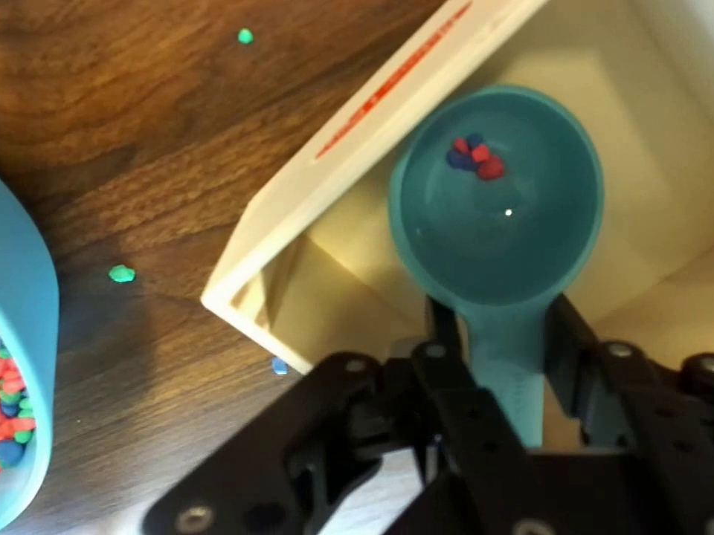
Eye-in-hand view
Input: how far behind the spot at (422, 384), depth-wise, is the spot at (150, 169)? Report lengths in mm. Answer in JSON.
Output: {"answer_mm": 76}
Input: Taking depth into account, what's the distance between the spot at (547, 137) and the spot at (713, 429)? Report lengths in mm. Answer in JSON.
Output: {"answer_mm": 83}
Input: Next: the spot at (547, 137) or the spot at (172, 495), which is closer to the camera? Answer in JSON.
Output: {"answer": "spot at (172, 495)"}
